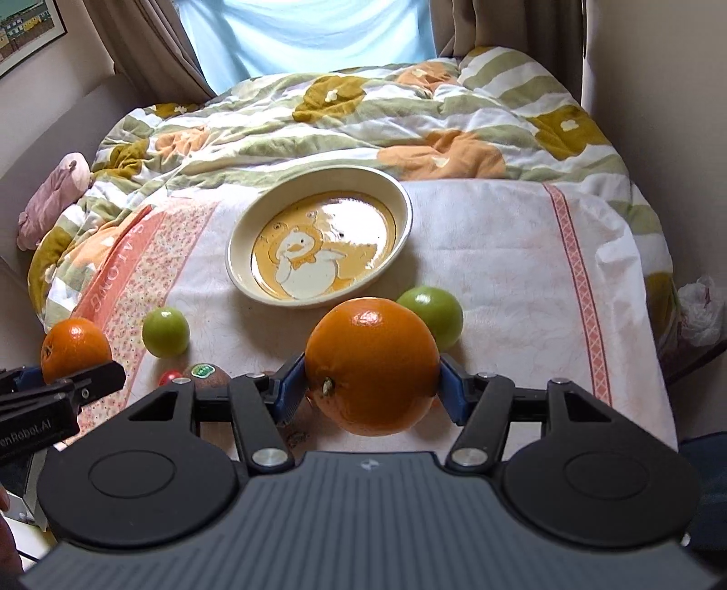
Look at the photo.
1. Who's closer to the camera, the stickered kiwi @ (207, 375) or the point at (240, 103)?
the stickered kiwi @ (207, 375)
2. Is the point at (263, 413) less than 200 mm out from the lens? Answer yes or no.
yes
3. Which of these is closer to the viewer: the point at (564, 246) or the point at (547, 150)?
the point at (564, 246)
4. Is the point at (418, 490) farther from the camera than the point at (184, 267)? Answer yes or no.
no
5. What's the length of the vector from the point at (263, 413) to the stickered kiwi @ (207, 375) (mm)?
209 mm
